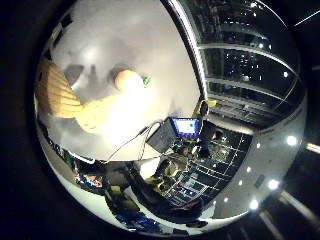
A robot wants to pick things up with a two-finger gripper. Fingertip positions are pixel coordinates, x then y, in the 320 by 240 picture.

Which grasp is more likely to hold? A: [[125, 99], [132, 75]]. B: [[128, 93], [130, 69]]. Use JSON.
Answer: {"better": "B", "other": "finger_hits_object"}

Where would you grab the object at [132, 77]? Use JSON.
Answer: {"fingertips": [[126, 93], [133, 70]]}

